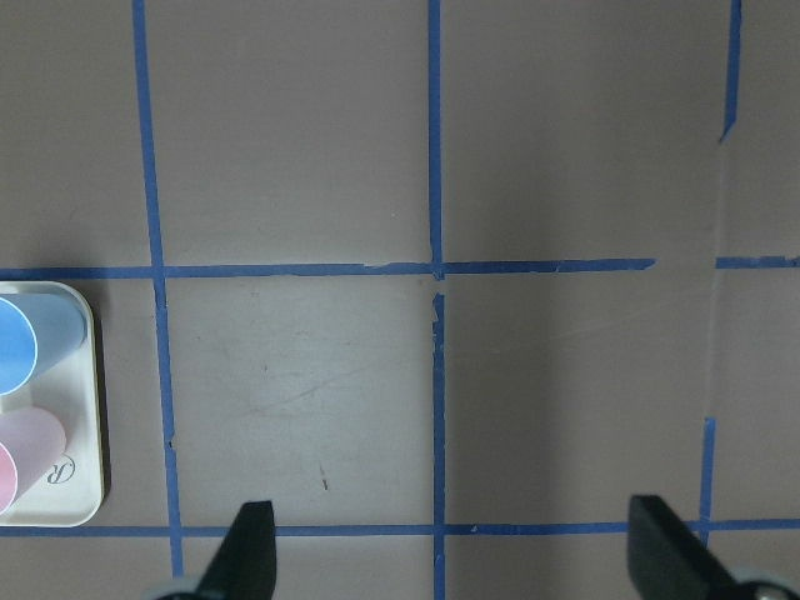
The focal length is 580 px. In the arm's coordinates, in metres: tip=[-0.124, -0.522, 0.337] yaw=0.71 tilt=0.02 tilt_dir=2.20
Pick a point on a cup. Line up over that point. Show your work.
Cup: at (43, 325)
Where the gripper would land: (420, 331)
Error right in the picture ≈ -0.289 m
Error up in the picture ≈ 0.021 m
Picture right, in the arm's axes = (cos(yaw), sin(yaw)) = (cos(0.71), sin(0.71)) = (0.758, 0.652)
Picture up, in the arm's axes = (-sin(yaw), cos(yaw)) = (-0.652, 0.758)
Move = error right × picture right + error up × picture up = -0.289 × (0.758, 0.652) + 0.021 × (-0.652, 0.758) = (-0.233, -0.173) m
Goal = tip + move = (-0.124, -0.522) + (-0.233, -0.173) = (-0.357, -0.695) m
Length of the move = √((-0.233)² + (-0.173)²) = 0.290 m
Lined up before the move (within 0.02 m)? 0.290 ≥ 0.02, so no
